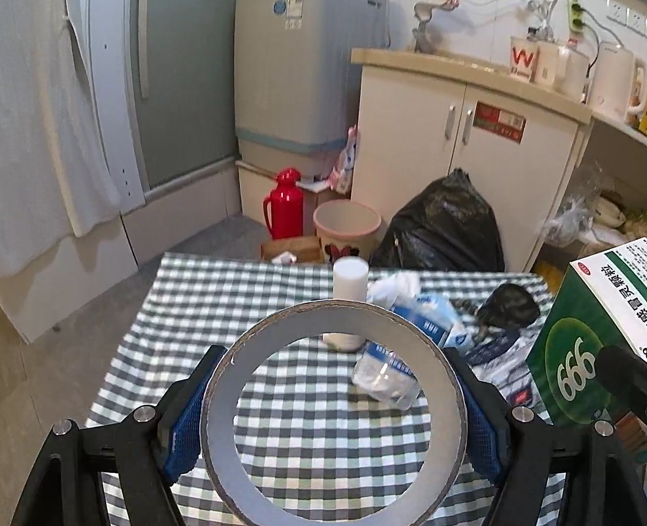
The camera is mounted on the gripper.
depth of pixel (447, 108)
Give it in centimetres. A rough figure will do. 78
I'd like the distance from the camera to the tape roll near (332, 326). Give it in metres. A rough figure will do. 0.11
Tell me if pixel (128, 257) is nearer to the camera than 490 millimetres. No.
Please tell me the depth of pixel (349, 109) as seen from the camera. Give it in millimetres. 1046
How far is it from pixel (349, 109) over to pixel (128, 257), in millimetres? 1035
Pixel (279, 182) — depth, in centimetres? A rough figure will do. 105
